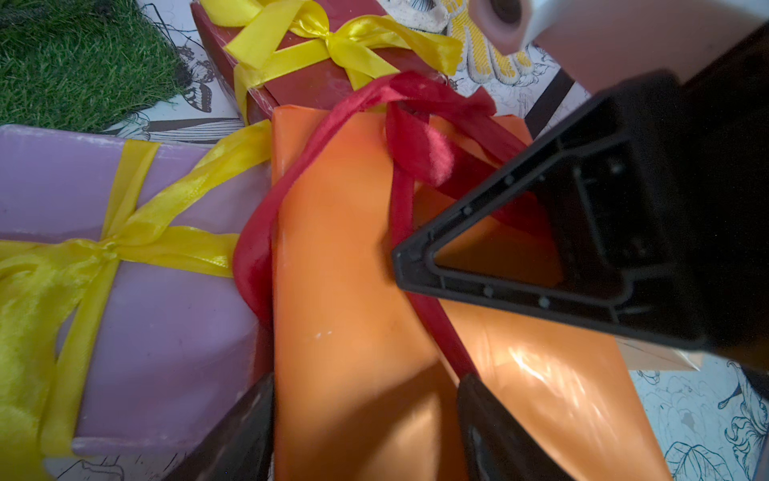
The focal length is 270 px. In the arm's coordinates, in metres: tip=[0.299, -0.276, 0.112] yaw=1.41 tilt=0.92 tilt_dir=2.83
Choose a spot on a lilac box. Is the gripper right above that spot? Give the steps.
Lilac box: at (182, 351)
Spot straight below the gripper: (372, 387)
Gap right in the picture ≈ -0.074 m
Gap up in the picture ≈ 0.012 m
Picture right, in the arm's axes = (cos(yaw), sin(yaw)) = (cos(1.41), sin(1.41)) = (0.160, 0.987)
Picture up, in the arm's axes = (-sin(yaw), cos(yaw)) = (-0.987, 0.160)
Move = gap right × picture right + gap up × picture up = -0.074 × (0.160, 0.987) + 0.012 × (-0.987, 0.160) = (-0.024, -0.071) m
Target = tip + move = (0.299, -0.276) + (-0.024, -0.071) = (0.275, -0.347) m
Distance to move = √((-0.024)² + (-0.071)²) = 0.075 m
Lined up (within 0.02 m)? 0.075 ≥ 0.02, so no
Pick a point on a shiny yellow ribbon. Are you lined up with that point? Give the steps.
Shiny yellow ribbon: at (54, 277)
Spot straight below the gripper: (372, 387)
Gap right in the picture ≈ -0.121 m
Gap up in the picture ≈ 0.036 m
Picture right, in the arm's axes = (cos(yaw), sin(yaw)) = (cos(1.41), sin(1.41)) = (0.160, 0.987)
Picture up, in the arm's axes = (-sin(yaw), cos(yaw)) = (-0.987, 0.160)
Move = gap right × picture right + gap up × picture up = -0.121 × (0.160, 0.987) + 0.036 × (-0.987, 0.160) = (-0.055, -0.114) m
Target = tip + move = (0.299, -0.276) + (-0.055, -0.114) = (0.244, -0.390) m
Distance to move = √((-0.055)² + (-0.114)²) = 0.127 m
Lined up (within 0.02 m)? 0.127 ≥ 0.02, so no
